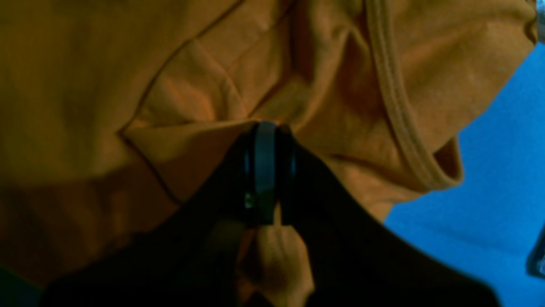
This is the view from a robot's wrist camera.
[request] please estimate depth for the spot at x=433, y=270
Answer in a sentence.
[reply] From where the picture was taken, the spot at x=433, y=270 is about 48mm away.
